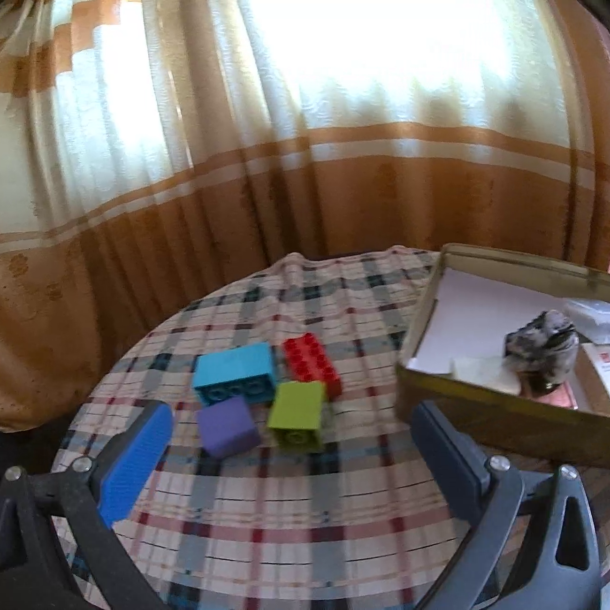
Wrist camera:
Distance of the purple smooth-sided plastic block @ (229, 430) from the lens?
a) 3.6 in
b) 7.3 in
b
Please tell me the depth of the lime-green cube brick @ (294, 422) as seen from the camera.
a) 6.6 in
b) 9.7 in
a
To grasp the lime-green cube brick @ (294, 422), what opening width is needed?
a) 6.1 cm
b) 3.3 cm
b
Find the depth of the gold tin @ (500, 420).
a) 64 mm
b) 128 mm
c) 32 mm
b
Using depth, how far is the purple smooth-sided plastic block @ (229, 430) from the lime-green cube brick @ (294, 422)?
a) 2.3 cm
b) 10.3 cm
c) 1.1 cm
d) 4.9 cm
d
